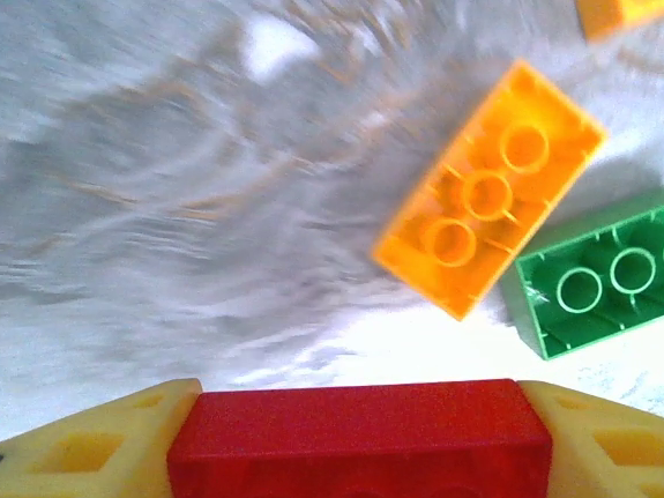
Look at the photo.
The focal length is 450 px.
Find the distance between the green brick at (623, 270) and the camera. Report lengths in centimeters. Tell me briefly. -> The range from the camera to the green brick at (623, 270) is 13.2 cm.
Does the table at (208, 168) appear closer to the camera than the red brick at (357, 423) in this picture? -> no
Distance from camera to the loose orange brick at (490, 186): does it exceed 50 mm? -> yes
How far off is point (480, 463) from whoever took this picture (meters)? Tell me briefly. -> Point (480, 463) is at a depth of 0.069 m.
